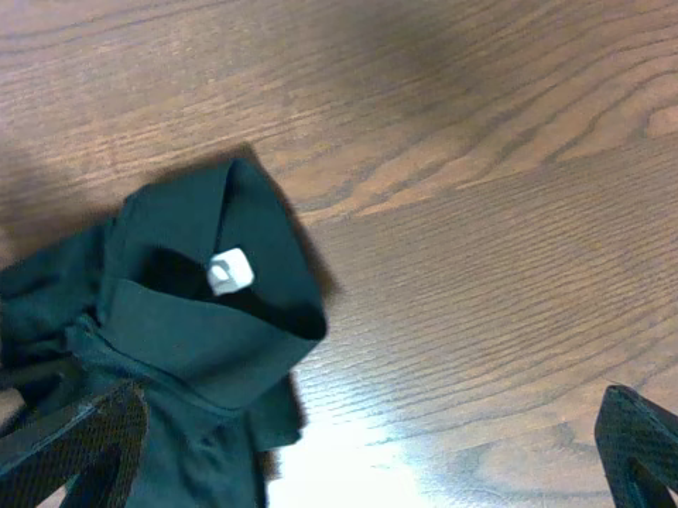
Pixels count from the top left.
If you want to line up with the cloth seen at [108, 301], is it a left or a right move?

left

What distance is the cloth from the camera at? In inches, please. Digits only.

11.6

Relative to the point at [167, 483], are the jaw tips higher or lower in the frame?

higher

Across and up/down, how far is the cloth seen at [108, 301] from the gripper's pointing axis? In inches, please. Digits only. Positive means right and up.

[-6.8, -3.2]

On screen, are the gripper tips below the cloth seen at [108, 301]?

yes

